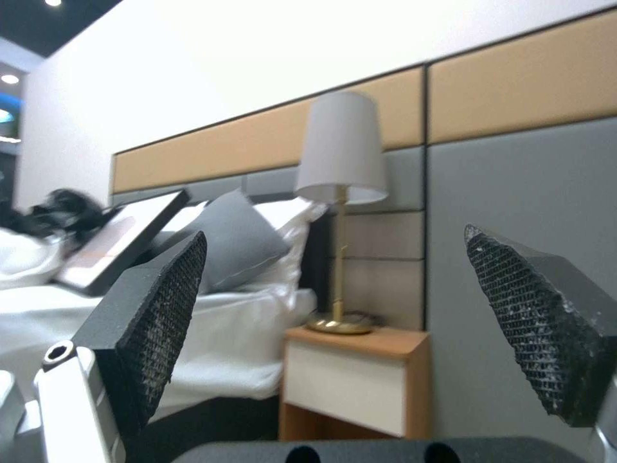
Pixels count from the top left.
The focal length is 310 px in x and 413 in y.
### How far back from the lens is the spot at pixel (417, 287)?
Around 103.1 cm.

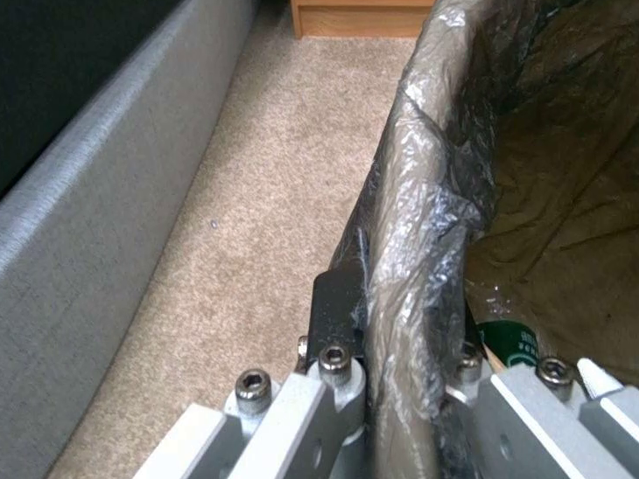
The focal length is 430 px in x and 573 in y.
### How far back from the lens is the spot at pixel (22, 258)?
Around 37.8 cm.

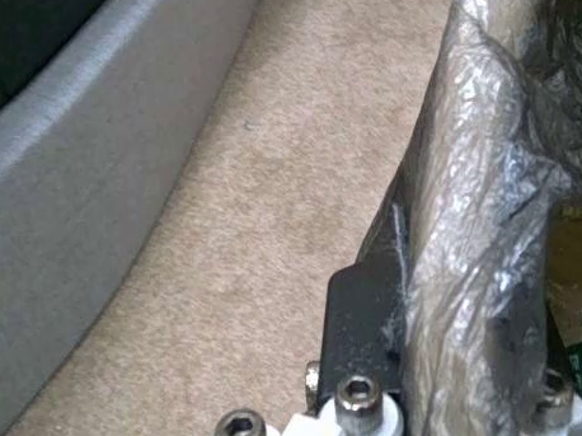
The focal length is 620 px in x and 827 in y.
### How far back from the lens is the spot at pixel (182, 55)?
Around 72.6 cm.

